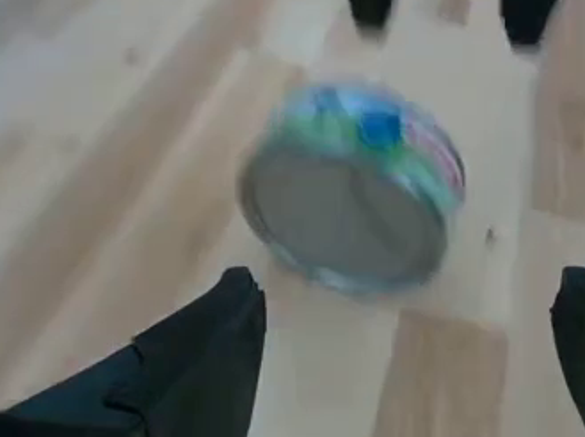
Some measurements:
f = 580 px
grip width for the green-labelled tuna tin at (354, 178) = 2.9 in
